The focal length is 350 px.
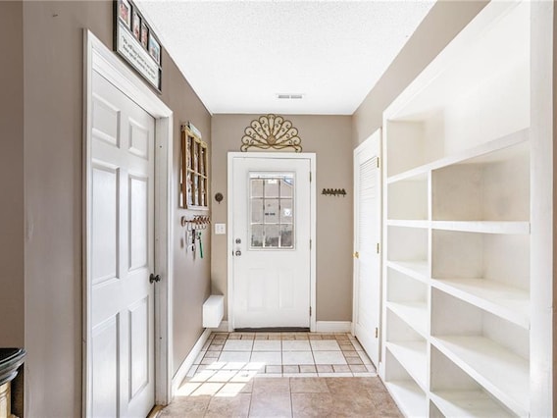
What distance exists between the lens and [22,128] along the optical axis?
3.42 ft

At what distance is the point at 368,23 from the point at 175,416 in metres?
2.65

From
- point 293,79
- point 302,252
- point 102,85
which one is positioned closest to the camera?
point 102,85

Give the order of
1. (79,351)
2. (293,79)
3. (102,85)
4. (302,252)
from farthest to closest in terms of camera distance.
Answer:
(302,252)
(293,79)
(102,85)
(79,351)

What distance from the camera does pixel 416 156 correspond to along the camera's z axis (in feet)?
8.49

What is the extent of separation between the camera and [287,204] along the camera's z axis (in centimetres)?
385

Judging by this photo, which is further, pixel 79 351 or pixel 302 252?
pixel 302 252

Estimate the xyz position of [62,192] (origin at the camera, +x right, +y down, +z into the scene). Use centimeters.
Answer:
(-75, -6, 123)

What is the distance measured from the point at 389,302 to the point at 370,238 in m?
0.76

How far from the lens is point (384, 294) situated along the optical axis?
2570 mm

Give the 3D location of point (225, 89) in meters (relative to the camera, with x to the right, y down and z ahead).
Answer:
(-0.47, -1.05, 3.10)

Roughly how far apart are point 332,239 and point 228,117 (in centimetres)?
177

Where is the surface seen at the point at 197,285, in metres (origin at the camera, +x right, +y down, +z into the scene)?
(-0.74, 0.70, 3.24)

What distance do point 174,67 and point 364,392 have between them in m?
2.69

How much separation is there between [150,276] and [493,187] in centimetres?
204

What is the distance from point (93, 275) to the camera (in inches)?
59.9

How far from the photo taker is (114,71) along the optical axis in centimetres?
161

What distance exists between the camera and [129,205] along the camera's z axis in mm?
1914

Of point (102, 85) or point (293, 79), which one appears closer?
point (102, 85)

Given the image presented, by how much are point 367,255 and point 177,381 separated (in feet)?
6.17

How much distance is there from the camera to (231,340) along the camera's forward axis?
3534mm

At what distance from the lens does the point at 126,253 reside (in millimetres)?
1869

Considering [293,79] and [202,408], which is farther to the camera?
[293,79]
